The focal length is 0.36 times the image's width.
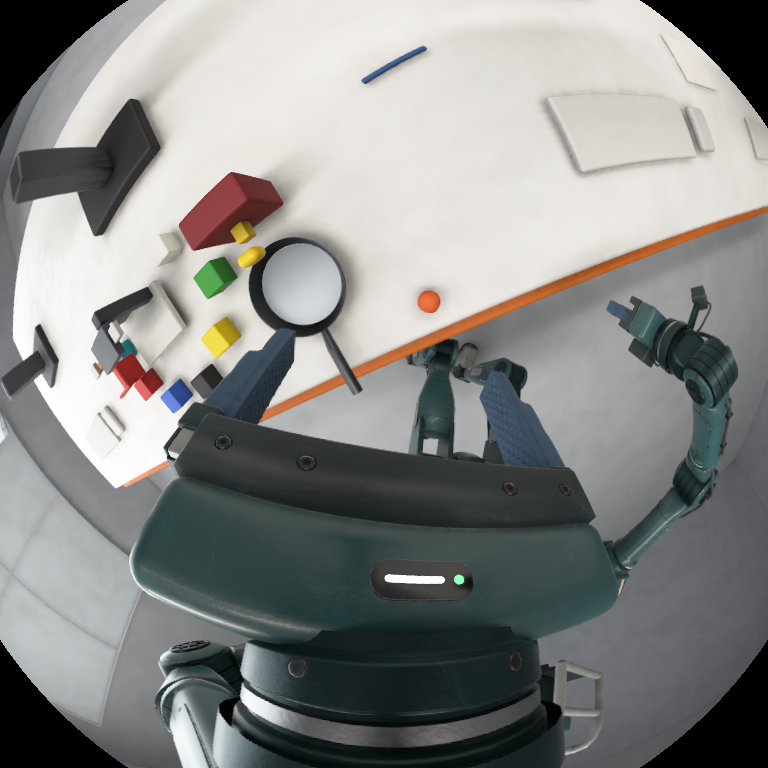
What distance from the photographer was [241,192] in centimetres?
26.4

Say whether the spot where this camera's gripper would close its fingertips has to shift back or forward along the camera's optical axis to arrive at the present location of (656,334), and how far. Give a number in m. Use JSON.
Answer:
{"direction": "forward", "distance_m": 0.069}

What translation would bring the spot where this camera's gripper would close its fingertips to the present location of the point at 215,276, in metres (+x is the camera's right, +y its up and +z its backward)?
(-0.310, 0.184, -0.260)

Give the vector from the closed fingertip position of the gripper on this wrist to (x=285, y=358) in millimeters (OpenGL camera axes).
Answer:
(-54, 2, 21)

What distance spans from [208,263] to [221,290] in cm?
6.9

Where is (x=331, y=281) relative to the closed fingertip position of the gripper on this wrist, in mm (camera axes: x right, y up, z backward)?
(-99, 172, -315)

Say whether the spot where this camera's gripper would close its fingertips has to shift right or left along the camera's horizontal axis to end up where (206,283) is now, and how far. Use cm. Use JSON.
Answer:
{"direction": "left", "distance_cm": 33.4}

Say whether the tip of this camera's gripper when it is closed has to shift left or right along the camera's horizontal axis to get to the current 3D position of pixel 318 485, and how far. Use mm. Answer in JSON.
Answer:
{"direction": "left", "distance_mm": 19}

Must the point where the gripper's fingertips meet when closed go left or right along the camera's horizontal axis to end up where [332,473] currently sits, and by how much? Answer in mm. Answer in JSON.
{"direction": "left", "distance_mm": 17}

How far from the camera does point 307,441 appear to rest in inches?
2.51

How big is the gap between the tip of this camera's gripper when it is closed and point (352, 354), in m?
0.405

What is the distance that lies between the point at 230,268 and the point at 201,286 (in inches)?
2.63

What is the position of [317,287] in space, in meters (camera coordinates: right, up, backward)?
(-0.121, 0.175, -0.474)

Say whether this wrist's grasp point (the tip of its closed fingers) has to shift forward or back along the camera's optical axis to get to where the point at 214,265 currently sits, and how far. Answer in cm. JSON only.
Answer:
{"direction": "forward", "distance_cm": 25.5}

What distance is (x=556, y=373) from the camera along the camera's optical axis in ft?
4.608

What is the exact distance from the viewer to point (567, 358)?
53.11 inches

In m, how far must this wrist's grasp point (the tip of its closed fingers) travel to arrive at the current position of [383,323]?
0.373

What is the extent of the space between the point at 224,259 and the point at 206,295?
0.079 metres

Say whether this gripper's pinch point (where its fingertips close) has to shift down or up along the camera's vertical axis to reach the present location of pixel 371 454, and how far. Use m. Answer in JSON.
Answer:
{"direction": "down", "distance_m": 0.027}

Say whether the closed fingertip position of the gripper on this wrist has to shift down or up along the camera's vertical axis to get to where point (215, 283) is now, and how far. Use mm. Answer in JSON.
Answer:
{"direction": "up", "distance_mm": 173}
